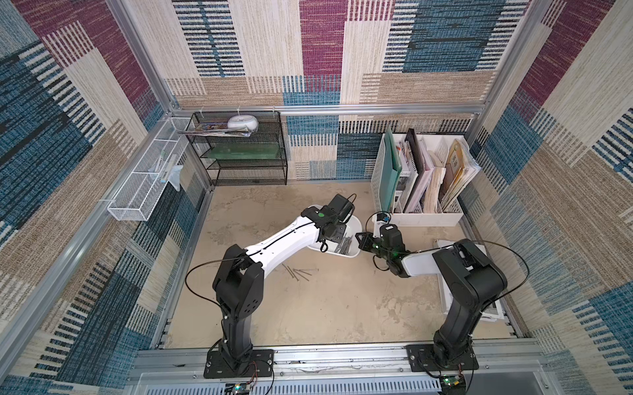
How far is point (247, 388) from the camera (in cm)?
70.9
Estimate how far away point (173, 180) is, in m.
0.788
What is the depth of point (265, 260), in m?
0.502
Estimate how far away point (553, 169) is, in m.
0.704
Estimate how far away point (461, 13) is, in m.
0.739
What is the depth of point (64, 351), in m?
0.551
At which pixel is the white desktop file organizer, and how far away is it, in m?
(418, 180), 0.869 m
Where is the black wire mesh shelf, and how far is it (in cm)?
(235, 148), 108.9 cm
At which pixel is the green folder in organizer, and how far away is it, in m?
(390, 170), 0.835 m
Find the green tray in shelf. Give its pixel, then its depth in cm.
(245, 152), 96.3 cm
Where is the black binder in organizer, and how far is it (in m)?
(411, 139), 0.943 m
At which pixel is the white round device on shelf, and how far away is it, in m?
(248, 122), 0.899 m
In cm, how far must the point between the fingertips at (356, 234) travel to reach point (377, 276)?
17.2
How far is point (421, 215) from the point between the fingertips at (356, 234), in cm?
27.0
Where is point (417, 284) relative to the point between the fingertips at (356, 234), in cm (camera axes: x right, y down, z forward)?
21.1, 17.2, -7.3
